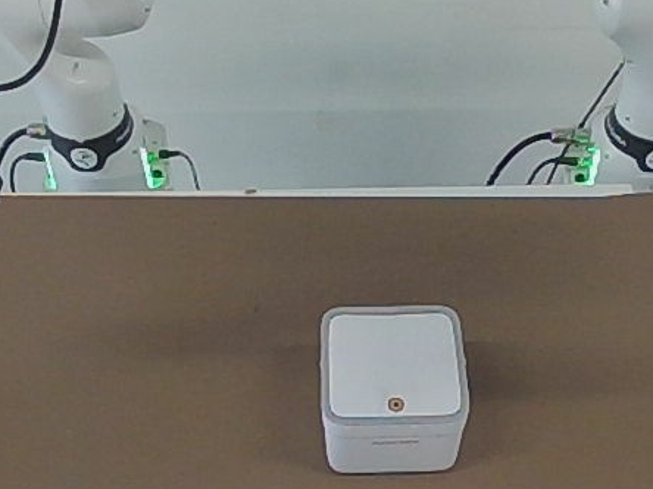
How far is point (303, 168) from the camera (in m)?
2.025
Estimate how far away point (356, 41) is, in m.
1.767
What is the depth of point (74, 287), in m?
1.142
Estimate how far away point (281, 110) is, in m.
1.899
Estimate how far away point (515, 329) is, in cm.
111.8
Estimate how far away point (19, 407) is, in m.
1.038
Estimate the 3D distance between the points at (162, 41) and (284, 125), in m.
0.308
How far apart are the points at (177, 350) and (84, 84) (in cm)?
40.5
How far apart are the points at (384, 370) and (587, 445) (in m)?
0.264
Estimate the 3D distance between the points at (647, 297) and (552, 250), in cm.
14.1
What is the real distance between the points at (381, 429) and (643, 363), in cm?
37.6
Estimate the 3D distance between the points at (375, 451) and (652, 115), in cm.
66.3
